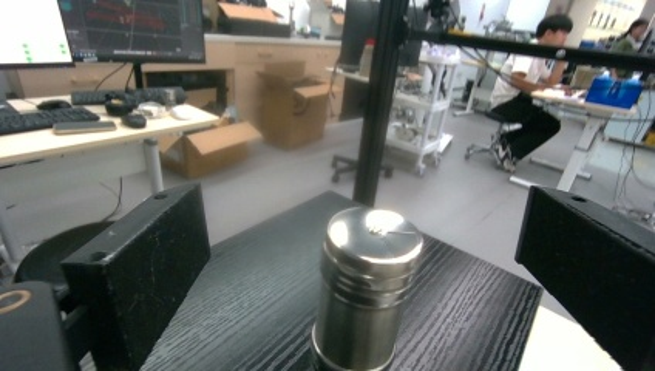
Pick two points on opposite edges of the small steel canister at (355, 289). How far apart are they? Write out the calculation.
Physical span: about 3.3 cm
Edges: (322, 285), (405, 297)
Apparent span = sqrt((405 - 322)^2 + (297 - 285)^2) = 84 px
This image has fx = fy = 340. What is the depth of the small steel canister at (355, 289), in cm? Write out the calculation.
Distance from the camera = focal length * physical span / apparent span = 340 * 3.3 / 84 = 13.4 cm
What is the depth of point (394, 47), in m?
1.244
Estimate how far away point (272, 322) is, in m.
0.187
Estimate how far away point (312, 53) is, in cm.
298.4
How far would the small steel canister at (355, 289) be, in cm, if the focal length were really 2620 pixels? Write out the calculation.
Distance from the camera = focal length * physical span / apparent span = 2620 * 3.3 / 84 = 102.9 cm
